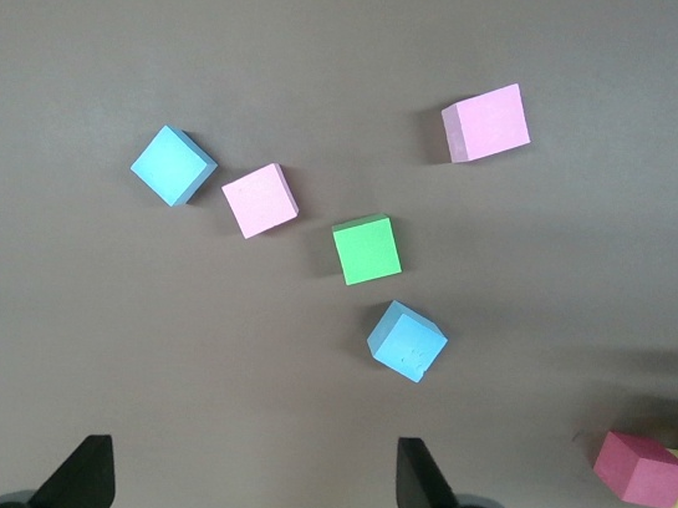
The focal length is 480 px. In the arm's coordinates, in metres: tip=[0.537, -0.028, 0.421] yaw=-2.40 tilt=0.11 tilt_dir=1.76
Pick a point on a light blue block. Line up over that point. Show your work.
Light blue block: at (174, 166)
Spot straight below the gripper: (297, 269)
Offset right in the picture ≈ -0.125 m
Offset up in the picture ≈ 0.121 m
Picture right, in the arm's axes = (cos(yaw), sin(yaw)) = (cos(-2.40), sin(-2.40)) = (-0.737, -0.675)
Picture up, in the arm's axes = (-sin(yaw), cos(yaw)) = (0.675, -0.737)
Move = offset right × picture right + offset up × picture up = -0.125 × (-0.737, -0.675) + 0.121 × (0.675, -0.737) = (0.174, -0.005) m
Target = tip + move = (0.537, -0.028) + (0.174, -0.005) = (0.711, -0.033) m
Distance to move = √(0.174² + (-0.005)²) = 0.174 m
Lined up before the move (within 0.02 m)? 0.174 ≥ 0.02, so no
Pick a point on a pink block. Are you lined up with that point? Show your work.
Pink block: at (484, 125)
Spot straight below the gripper: (297, 269)
Offset right in the picture ≈ 0.192 m
Offset up in the picture ≈ 0.154 m
Picture right, in the arm's axes = (cos(yaw), sin(yaw)) = (cos(-2.40), sin(-2.40)) = (-0.737, -0.675)
Picture up, in the arm's axes = (-sin(yaw), cos(yaw)) = (0.675, -0.737)
Move = offset right × picture right + offset up × picture up = 0.192 × (-0.737, -0.675) + 0.154 × (0.675, -0.737) = (-0.038, -0.243) m
Target = tip + move = (0.537, -0.028) + (-0.038, -0.243) = (0.499, -0.271) m
Distance to move = √((-0.038)² + (-0.243)²) = 0.246 m
Lined up (within 0.02 m)? 0.246 ≥ 0.02, so no
